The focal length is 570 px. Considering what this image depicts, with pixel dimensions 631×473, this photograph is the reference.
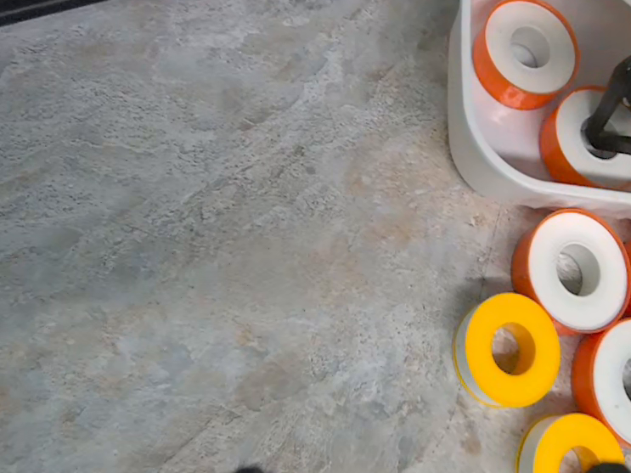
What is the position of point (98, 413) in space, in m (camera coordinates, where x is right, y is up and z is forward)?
(-0.100, -0.077, 0.317)

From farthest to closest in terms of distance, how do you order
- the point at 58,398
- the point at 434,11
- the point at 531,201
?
the point at 434,11 → the point at 531,201 → the point at 58,398

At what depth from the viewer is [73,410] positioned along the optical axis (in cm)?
31.7

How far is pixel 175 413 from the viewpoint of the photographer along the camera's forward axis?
0.320m

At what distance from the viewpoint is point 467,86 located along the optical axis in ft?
1.013

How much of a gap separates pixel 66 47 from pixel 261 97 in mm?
111

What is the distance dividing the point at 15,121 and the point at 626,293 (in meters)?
0.364

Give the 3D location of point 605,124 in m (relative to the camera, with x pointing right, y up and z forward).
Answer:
(0.185, 0.066, 0.332)

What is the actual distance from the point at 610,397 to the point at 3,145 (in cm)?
36.0

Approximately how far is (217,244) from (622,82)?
25.2cm

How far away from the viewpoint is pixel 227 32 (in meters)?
0.364

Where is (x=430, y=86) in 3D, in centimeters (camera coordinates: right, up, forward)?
(7.8, 9.5, 37.0)

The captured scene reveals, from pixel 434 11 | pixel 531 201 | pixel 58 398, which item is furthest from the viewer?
pixel 434 11

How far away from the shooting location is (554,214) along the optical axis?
0.339 m

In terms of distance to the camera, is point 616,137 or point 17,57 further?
point 17,57

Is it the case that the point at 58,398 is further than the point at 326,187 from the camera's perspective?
No

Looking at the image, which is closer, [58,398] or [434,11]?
[58,398]

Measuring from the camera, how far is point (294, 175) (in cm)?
34.9

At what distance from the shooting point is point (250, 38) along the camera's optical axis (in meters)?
0.365

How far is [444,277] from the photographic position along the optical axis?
1.148 feet

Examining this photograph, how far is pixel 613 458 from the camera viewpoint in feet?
1.017

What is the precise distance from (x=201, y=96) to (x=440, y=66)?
0.155 meters

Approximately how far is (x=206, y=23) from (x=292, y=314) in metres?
0.177
